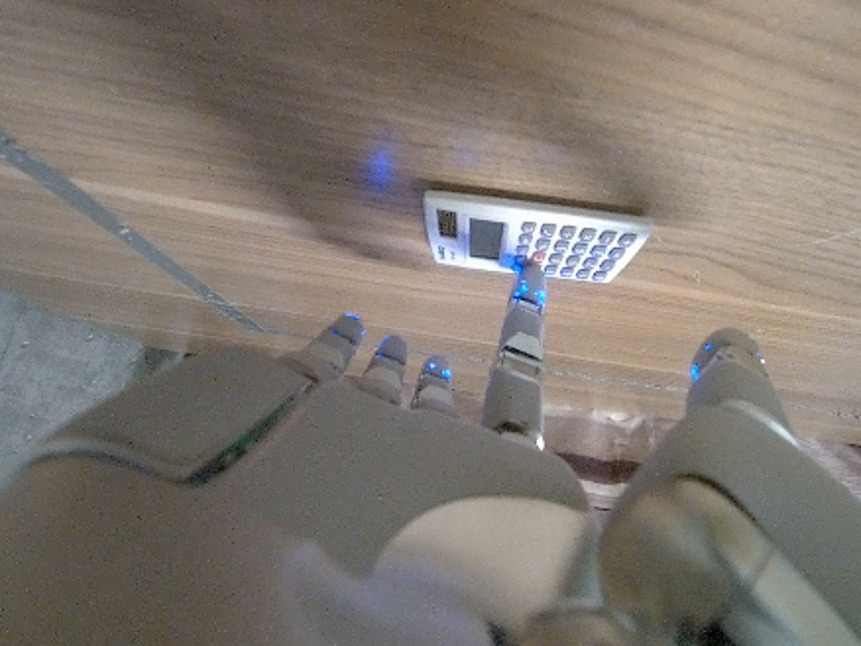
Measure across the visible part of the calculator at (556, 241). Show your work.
True span ≈ 8.4 cm
Endpoints: (425, 225), (638, 251)
Span in the image = √((638 − 425)² + (251 − 225)²) = 215 px
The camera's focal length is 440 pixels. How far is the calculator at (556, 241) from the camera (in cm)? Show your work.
Distance from the camera = focal length × true span / span in the image = 440 × 8.4 / 215 = 17.2 cm
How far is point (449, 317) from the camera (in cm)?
31.9
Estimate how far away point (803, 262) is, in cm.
18.0
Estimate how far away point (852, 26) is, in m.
0.087
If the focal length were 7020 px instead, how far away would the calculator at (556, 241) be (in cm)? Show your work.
Distance from the camera = focal length × true span / span in the image = 7020 × 8.4 / 215 = 274.3 cm
